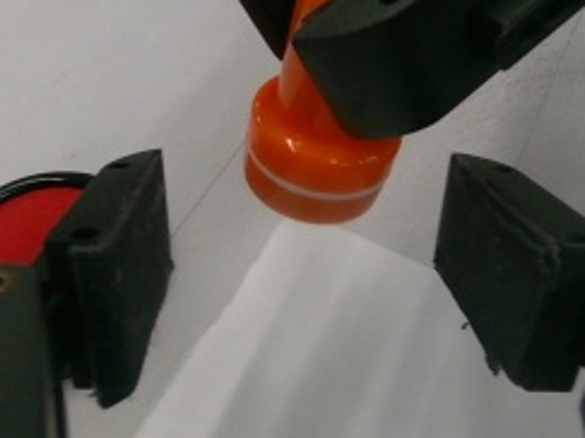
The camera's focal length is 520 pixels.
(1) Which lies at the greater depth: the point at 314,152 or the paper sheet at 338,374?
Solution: The paper sheet
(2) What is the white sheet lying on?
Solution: The white sheet is lying on a pale, flat surface.
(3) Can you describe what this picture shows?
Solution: A close view from a gripper shows its dark fingers around a shiny orange object, with a white sheet on a pale surface and part of a red round item at the left.
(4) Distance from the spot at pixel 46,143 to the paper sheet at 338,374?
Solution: Roughly 0.138 m
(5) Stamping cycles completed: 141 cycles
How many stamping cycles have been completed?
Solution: 141 stamping cycles have been completed.
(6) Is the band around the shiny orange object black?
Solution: No, the thin band around the orange object is whitish.
